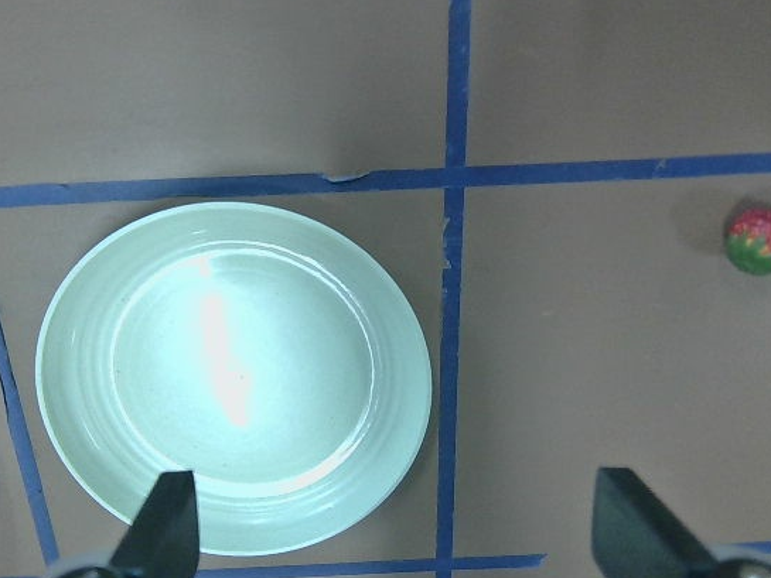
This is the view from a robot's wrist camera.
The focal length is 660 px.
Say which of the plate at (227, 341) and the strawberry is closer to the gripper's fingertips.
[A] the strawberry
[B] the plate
[B] the plate
